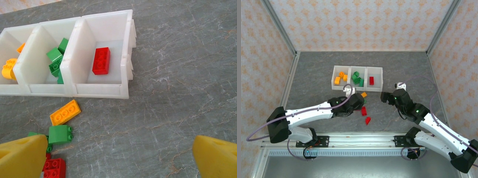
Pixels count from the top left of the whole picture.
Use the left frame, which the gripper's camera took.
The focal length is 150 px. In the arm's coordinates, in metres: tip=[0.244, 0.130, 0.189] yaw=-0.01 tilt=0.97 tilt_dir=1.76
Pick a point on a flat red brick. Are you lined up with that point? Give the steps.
Flat red brick: at (55, 168)
Where the gripper would land, going straight down: (149, 156)
Error right in the image ≈ -0.164 m
Error up in the image ≈ -0.021 m
Image right, in the arm's axes = (cos(yaw), sin(yaw)) = (cos(-0.01), sin(-0.01)) = (1.000, -0.010)
Image up, in the arm's axes = (-sin(yaw), cos(yaw)) = (0.010, 1.000)
Move = error right * image right + error up * image up = -0.164 * (1.000, -0.010) + (-0.021) * (0.010, 1.000) = (-0.164, -0.019) m
New position = tip + move = (0.244, 0.130) + (-0.164, -0.019) = (0.080, 0.111) m
Distance to move = sqrt((-0.164)^2 + (-0.019)^2) = 0.165 m
Lined up (within 0.02 m)? 0.165 >= 0.02, so no
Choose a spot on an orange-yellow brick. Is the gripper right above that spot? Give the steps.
Orange-yellow brick: at (65, 112)
Where the gripper would land, going straight down: (149, 156)
Error right in the image ≈ -0.168 m
Error up in the image ≈ 0.085 m
Image right, in the arm's axes = (cos(yaw), sin(yaw)) = (cos(-0.01), sin(-0.01)) = (1.000, -0.010)
Image up, in the arm's axes = (-sin(yaw), cos(yaw)) = (0.010, 1.000)
Move = error right * image right + error up * image up = -0.168 * (1.000, -0.010) + 0.085 * (0.010, 1.000) = (-0.167, 0.087) m
New position = tip + move = (0.244, 0.130) + (-0.167, 0.087) = (0.077, 0.217) m
Distance to move = sqrt((-0.167)^2 + 0.087^2) = 0.188 m
Lined up (within 0.02 m)? 0.188 >= 0.02, so no
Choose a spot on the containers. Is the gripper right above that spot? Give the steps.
Containers: at (96, 90)
Where the gripper would land, going straight down: (149, 156)
Error right in the image ≈ -0.086 m
Error up in the image ≈ 0.115 m
Image right, in the arm's axes = (cos(yaw), sin(yaw)) = (cos(-0.01), sin(-0.01)) = (1.000, -0.010)
Image up, in the arm's axes = (-sin(yaw), cos(yaw)) = (0.010, 1.000)
Move = error right * image right + error up * image up = -0.086 * (1.000, -0.010) + 0.115 * (0.010, 1.000) = (-0.085, 0.116) m
New position = tip + move = (0.244, 0.130) + (-0.085, 0.116) = (0.159, 0.246) m
Distance to move = sqrt((-0.085)^2 + 0.116^2) = 0.144 m
Lined up (within 0.02 m)? 0.144 >= 0.02, so no
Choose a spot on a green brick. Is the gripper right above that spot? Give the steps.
Green brick: at (60, 134)
Where the gripper would land, going straight down: (149, 156)
Error right in the image ≈ -0.161 m
Error up in the image ≈ 0.037 m
Image right, in the arm's axes = (cos(yaw), sin(yaw)) = (cos(-0.01), sin(-0.01)) = (1.000, -0.010)
Image up, in the arm's axes = (-sin(yaw), cos(yaw)) = (0.010, 1.000)
Move = error right * image right + error up * image up = -0.161 * (1.000, -0.010) + 0.037 * (0.010, 1.000) = (-0.161, 0.039) m
New position = tip + move = (0.244, 0.130) + (-0.161, 0.039) = (0.083, 0.169) m
Distance to move = sqrt((-0.161)^2 + 0.039^2) = 0.166 m
Lined up (within 0.02 m)? 0.166 >= 0.02, so no
